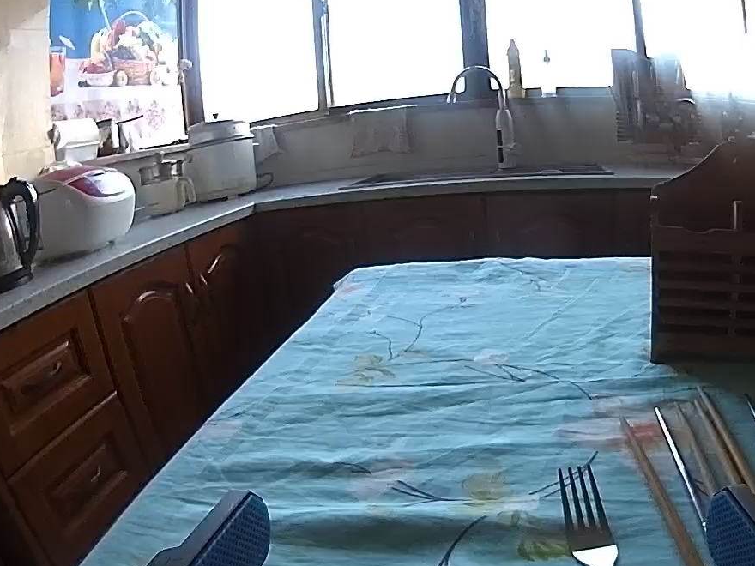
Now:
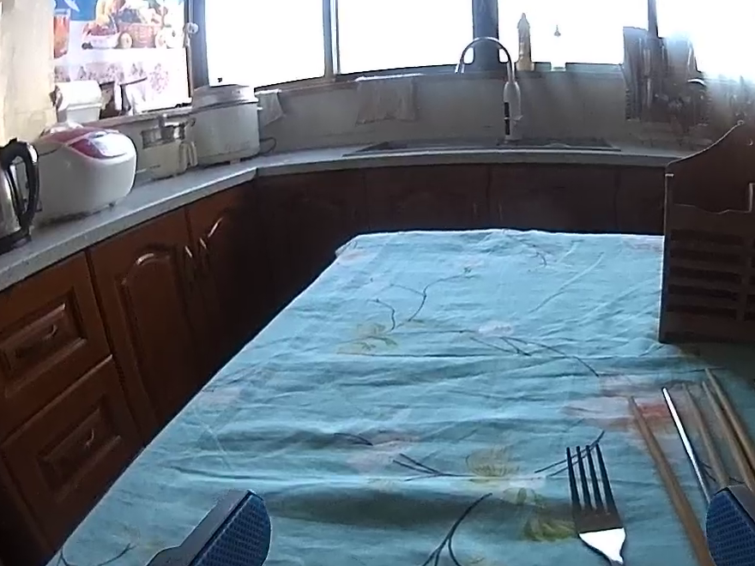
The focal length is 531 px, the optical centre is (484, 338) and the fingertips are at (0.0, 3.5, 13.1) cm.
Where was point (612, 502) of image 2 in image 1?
[605, 521]
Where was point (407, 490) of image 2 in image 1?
[404, 515]
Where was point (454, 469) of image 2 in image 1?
[450, 494]
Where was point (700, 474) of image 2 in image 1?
[692, 490]
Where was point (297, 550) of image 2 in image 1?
out of view
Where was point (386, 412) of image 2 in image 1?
[384, 441]
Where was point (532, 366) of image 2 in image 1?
[526, 392]
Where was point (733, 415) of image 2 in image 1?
[724, 430]
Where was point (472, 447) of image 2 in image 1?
[467, 472]
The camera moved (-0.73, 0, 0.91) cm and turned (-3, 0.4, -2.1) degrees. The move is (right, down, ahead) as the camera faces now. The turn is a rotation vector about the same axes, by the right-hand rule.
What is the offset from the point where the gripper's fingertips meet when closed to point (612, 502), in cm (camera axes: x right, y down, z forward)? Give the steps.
Match in image 1: (605, 521)
Lens distortion: small
Without the rotation = (605, 521) rotated by (3, -0.4, 2.1) degrees = (593, 494)
Parallax in x = 593 - 612 = -19 px
Pixels from centre = 593 - 484 = 109 px
Depth = (focal length · move right - pixels from centre · move ahead) / parallax = (531 · (-0.73) - 109 · 0.91) / (-19) = (-387.63 - 99.19) / (-19) = -486.82 / (-19) = 25.6 cm
Right of the camera ≈ 6.6 cm
Down from the camera ≈ 8.4 cm
From the fingertips = (right, down, depth) - fingertips = (6.6, 8.4, 25.6) - (0.0, 3.5, 13.1) = (6.6, 4.9, 12.5) cm
Between the fingers? no
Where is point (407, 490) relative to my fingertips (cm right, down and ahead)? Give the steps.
Match in image 1: (404, 515)
Lens distortion: too large to triangulate
Estimated depth ≈ 26.7 cm
Right of the camera ≈ -4.0 cm
Down from the camera ≈ 7.9 cm
From the fingertips = (right, down, depth) - fingertips = (-4.0, 7.9, 26.7) - (0.0, 3.5, 13.1) = (-4.0, 4.4, 13.6) cm
Between the fingers? no
